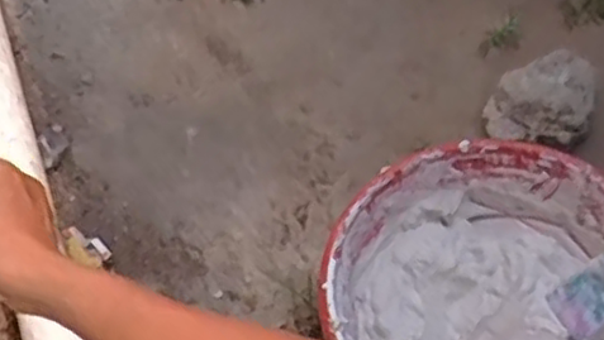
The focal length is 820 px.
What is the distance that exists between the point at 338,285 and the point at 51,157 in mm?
336

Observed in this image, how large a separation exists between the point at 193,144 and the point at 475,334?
329 millimetres

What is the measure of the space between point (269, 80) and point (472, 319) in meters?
0.341

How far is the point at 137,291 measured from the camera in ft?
1.421

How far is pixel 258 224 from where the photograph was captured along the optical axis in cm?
75.1

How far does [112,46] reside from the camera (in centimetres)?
89.1

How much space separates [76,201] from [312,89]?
0.256 m

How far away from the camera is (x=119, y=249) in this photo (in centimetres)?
74.6

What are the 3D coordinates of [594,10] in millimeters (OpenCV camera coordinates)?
(311, -170, 856)

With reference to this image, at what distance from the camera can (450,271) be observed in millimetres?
667

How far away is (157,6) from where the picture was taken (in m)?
0.918

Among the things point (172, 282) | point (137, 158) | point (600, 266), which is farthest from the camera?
point (137, 158)

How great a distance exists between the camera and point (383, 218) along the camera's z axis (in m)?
0.677

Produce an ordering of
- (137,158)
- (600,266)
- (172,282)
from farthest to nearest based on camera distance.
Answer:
(137,158) → (172,282) → (600,266)

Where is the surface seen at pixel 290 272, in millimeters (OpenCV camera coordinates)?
(-10, 90, 716)

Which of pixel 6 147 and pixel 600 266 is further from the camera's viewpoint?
pixel 6 147

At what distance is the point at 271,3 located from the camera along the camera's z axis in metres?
0.904

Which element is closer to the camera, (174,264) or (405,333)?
(405,333)

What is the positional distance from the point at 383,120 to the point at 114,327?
1.429 feet

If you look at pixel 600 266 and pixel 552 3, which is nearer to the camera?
pixel 600 266

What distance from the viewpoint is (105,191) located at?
30.81 inches

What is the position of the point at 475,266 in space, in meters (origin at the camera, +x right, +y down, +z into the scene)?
(0.144, 0.080, 0.668)

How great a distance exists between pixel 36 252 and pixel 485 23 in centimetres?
57.4
